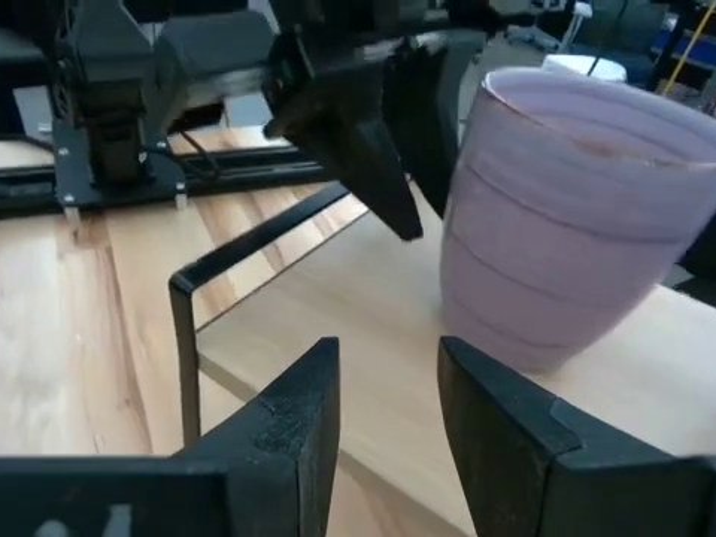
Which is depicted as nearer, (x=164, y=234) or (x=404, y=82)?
(x=404, y=82)

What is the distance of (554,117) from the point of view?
0.628ft

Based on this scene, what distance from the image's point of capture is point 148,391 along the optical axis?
341 mm

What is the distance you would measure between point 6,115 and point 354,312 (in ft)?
2.41

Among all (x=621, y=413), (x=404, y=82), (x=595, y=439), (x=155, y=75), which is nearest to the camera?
(x=595, y=439)

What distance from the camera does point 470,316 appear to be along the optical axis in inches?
7.53

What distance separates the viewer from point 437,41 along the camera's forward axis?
0.722 ft

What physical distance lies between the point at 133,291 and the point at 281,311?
0.26 m

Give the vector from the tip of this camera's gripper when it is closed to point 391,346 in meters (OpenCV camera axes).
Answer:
(0.006, 0.014, 0.098)

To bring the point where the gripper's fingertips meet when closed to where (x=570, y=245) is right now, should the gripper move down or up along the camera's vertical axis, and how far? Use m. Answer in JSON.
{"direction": "up", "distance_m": 0.026}

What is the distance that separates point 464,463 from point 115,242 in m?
0.46

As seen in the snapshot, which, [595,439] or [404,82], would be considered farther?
[404,82]

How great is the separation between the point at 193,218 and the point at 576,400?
1.421 ft

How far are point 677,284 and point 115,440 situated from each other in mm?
2396

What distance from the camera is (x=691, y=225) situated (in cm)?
14.6

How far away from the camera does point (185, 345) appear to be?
7.35 inches

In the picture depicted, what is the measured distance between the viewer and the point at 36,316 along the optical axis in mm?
378

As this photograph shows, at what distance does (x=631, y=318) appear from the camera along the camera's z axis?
24.7 cm

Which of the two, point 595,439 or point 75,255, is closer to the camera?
point 595,439

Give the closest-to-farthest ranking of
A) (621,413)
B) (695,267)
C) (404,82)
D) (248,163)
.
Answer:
(621,413), (404,82), (248,163), (695,267)

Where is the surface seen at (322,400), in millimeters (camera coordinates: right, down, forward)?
(-6, 21, 75)

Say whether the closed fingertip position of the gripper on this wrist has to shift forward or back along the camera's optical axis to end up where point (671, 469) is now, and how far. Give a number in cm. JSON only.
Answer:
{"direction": "back", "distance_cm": 6.9}

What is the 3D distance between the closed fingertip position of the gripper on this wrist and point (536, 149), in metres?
0.08

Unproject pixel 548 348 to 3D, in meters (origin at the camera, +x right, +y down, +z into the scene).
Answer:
(0.071, 0.030, 0.182)

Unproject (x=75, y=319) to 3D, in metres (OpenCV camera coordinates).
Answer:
(-0.228, 0.041, 0.381)

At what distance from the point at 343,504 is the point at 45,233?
38.3cm

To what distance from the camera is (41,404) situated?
318 millimetres
